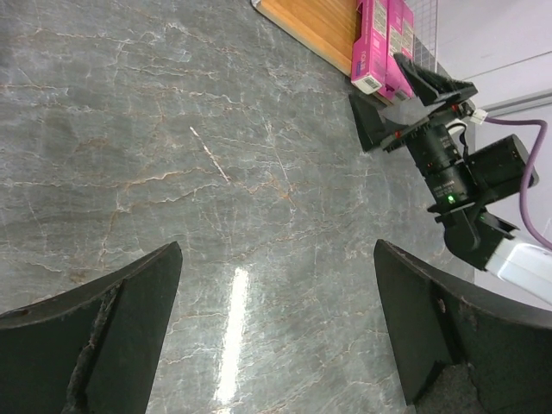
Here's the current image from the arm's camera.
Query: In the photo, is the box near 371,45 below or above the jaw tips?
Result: above
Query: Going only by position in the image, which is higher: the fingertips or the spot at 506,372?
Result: the fingertips
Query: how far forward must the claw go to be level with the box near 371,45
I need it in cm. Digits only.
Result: 38.6
